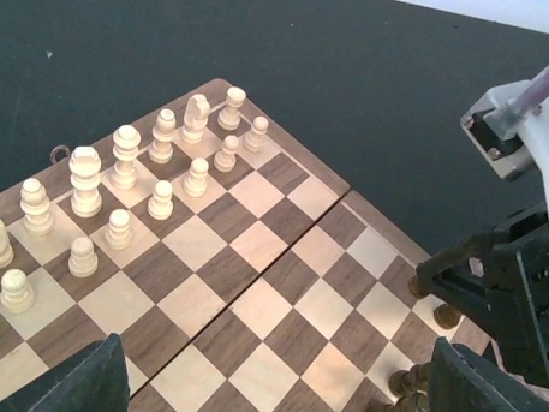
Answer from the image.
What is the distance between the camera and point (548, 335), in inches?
Roughly 7.7 in from the viewpoint.
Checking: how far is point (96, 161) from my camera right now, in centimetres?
It's about 25.6 cm away.
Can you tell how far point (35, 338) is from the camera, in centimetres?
I'd estimate 24.1 cm.
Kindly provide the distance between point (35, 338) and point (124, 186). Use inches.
approx 4.1 in
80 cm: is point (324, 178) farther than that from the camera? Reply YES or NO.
NO
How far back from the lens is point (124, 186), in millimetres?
Around 303 mm.
